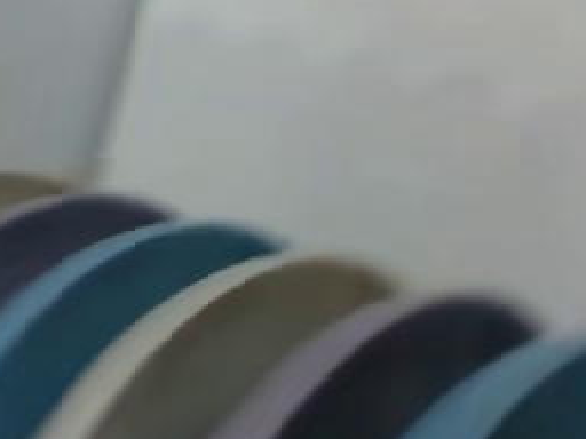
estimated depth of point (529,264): 464 mm
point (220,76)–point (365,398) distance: 249 mm
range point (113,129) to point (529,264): 176 mm
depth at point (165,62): 542 mm
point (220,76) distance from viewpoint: 530 mm
